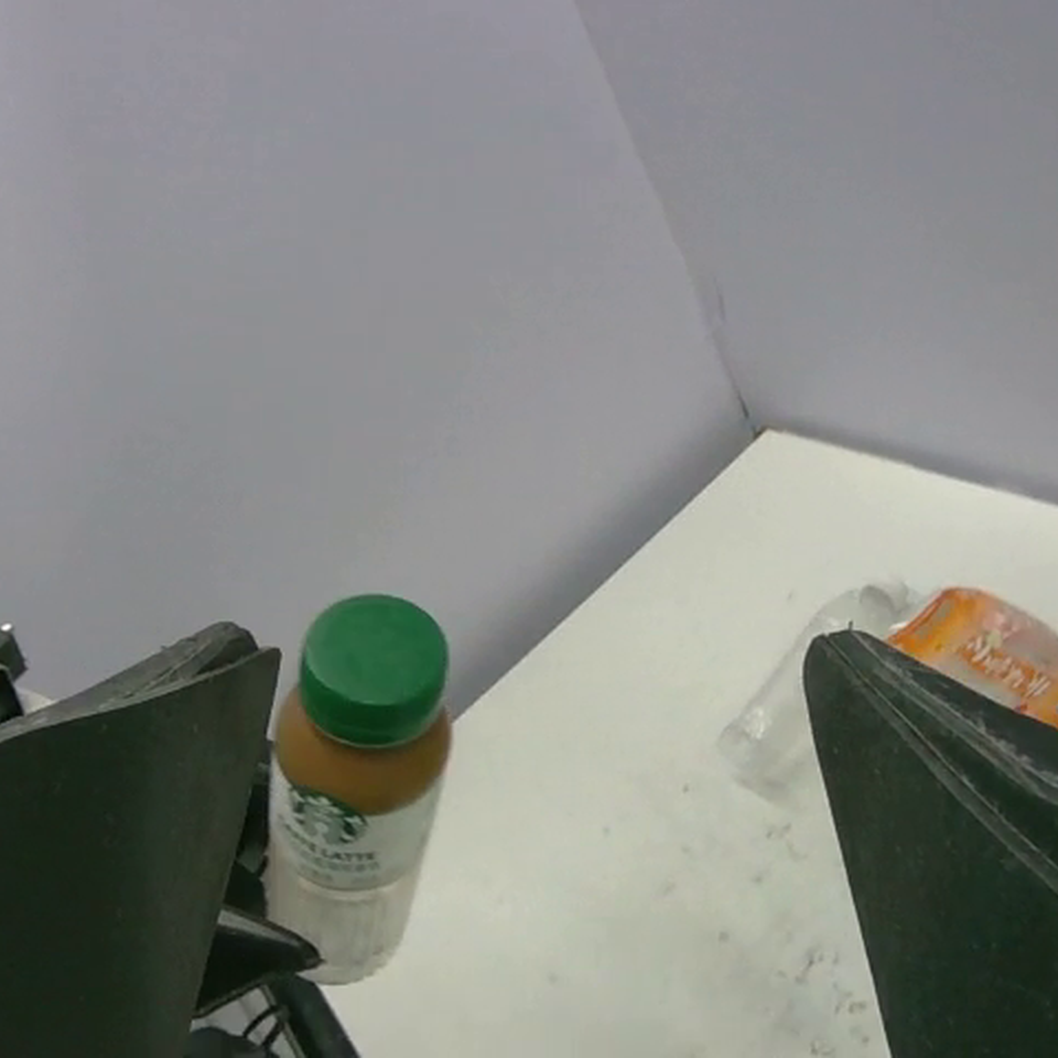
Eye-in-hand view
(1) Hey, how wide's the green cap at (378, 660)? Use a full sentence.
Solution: For the green cap at (378, 660), the width is 1.5 in.
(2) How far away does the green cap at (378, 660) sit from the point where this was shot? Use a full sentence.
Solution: The range from the camera to the green cap at (378, 660) is 10.2 in.
